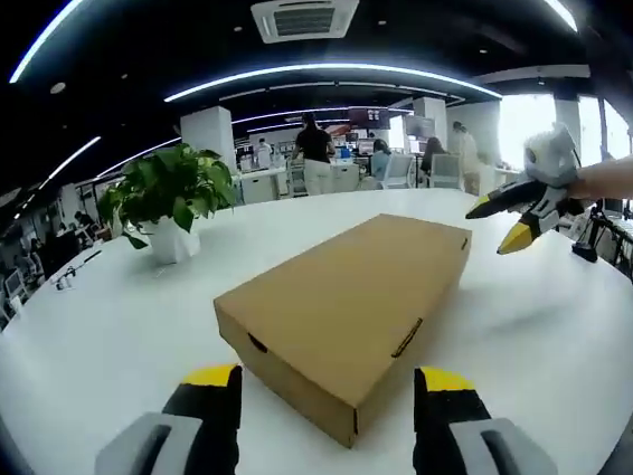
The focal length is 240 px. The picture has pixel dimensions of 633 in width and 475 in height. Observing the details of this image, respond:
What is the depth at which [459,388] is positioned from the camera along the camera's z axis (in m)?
0.071

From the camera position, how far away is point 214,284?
1.328 feet

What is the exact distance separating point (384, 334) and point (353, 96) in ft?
21.443

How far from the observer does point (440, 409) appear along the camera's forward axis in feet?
0.197

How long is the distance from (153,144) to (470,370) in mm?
6881

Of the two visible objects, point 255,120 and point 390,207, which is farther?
point 255,120

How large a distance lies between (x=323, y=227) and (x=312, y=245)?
12.0 cm

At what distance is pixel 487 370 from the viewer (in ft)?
0.545

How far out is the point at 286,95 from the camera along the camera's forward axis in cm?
507.0

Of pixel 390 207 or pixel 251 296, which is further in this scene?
pixel 390 207

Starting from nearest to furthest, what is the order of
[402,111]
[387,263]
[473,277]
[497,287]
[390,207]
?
[387,263]
[497,287]
[473,277]
[390,207]
[402,111]

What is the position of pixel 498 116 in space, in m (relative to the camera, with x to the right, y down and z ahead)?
(3.770, -2.722, 3.409)

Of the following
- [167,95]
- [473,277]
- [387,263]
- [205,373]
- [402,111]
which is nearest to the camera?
[205,373]

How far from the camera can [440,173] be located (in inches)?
102.10

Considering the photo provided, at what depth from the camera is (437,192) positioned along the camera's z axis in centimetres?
99.3

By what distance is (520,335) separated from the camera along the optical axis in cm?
19.0

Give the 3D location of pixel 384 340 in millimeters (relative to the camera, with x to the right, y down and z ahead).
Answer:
(41, 63, 131)

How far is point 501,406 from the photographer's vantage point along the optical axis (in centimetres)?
12.2

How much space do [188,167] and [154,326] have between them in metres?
0.352

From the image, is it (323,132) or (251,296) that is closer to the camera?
(251,296)

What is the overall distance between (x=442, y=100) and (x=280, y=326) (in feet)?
21.490

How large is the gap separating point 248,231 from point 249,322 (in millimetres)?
545

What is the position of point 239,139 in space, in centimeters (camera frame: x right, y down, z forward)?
(-208.3, -269.6, 577.9)
